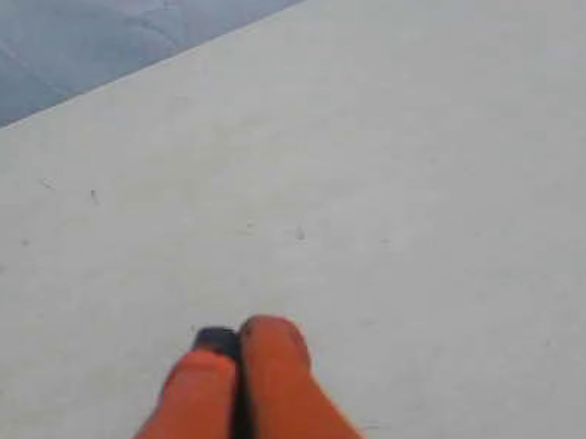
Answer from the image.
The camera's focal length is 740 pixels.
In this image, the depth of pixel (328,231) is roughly forty centimetres.
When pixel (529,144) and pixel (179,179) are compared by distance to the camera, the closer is pixel (529,144).
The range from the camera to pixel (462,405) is thirty-one centimetres.
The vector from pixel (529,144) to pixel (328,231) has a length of twelve centimetres.
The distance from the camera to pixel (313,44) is fifty-six centimetres.
